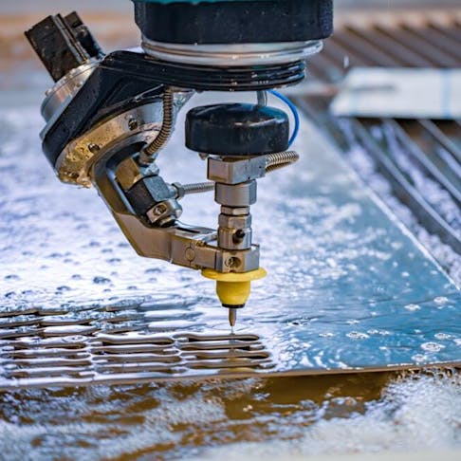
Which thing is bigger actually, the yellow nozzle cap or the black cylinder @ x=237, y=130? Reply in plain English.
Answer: In the comparison of the yellow nozzle cap and the black cylinder @ x=237, y=130, the larger is the black cylinder.
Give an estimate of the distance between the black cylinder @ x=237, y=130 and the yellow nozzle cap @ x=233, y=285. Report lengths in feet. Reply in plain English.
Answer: The yellow nozzle cap @ x=233, y=285 lies at a distance from the black cylinder @ x=237, y=130 of about 0.6 feet.
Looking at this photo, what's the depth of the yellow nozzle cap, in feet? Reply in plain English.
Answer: By my estimate, the yellow nozzle cap is 5.3 feet from the camera.
